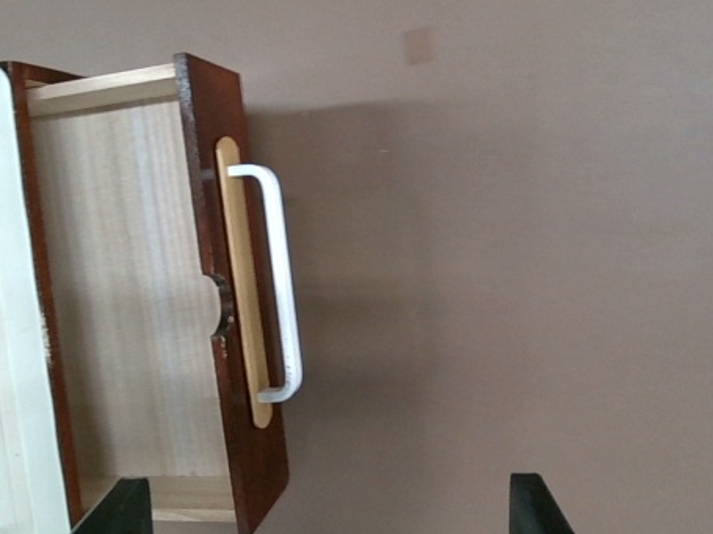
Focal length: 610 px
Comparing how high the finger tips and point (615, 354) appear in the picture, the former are lower.
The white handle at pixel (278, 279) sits 0.267m from the gripper's fingertips.
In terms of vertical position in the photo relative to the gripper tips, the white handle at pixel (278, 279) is further up.
